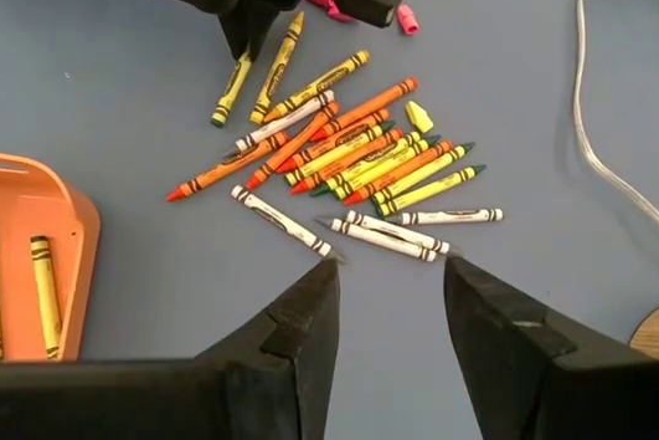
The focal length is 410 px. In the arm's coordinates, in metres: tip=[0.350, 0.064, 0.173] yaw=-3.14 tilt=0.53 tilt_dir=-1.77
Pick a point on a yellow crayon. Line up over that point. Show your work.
Yellow crayon: pixel (40, 246)
Where the gripper would land: (340, 281)
Error right in the image ≈ -0.187 m
Error up in the image ≈ 0.019 m
Image right, in the arm's axes = (cos(yaw), sin(yaw)) = (cos(-3.14), sin(-3.14)) = (-1.000, -0.002)
Image up, in the arm's axes = (-sin(yaw), cos(yaw)) = (0.002, -1.000)
Move = error right × image right + error up × image up = -0.187 × (-1.000, -0.002) + 0.019 × (0.002, -1.000) = (0.187, -0.019) m
New position = tip + move = (0.350, 0.064) + (0.187, -0.019) = (0.537, 0.045) m
Distance to move = √(0.187² + (-0.019)²) = 0.188 m
Already lined up (within 0.02 m)? 0.188 ≥ 0.02, so no
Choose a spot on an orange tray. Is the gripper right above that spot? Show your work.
Orange tray: pixel (10, 189)
Where the gripper would land: (340, 281)
Error right in the image ≈ -0.208 m
Error up in the image ≈ 0.055 m
Image right, in the arm's axes = (cos(yaw), sin(yaw)) = (cos(-3.14), sin(-3.14)) = (-1.000, -0.002)
Image up, in the arm's axes = (-sin(yaw), cos(yaw)) = (0.002, -1.000)
Move = error right × image right + error up × image up = -0.208 × (-1.000, -0.002) + 0.055 × (0.002, -1.000) = (0.208, -0.055) m
New position = tip + move = (0.350, 0.064) + (0.208, -0.055) = (0.558, 0.009) m
Distance to move = √(0.208² + (-0.055)²) = 0.215 m
Lined up (within 0.02 m)? 0.215 ≥ 0.02, so no
